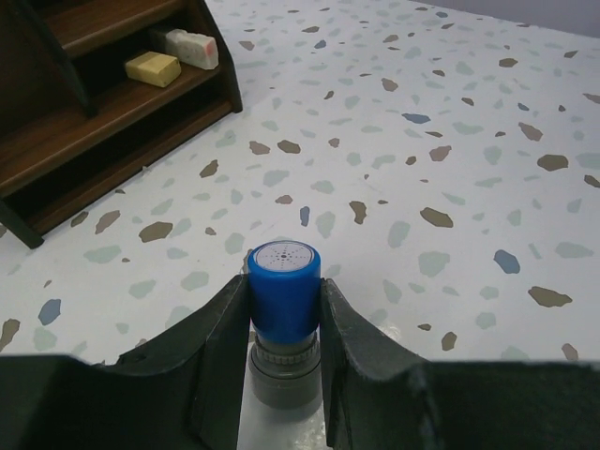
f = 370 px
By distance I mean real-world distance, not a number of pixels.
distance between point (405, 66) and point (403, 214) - 18.4 cm
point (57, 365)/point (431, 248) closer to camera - point (57, 365)
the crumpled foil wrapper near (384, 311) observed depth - crumpled foil wrapper not found
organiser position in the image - (95, 121)
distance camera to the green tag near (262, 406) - not found
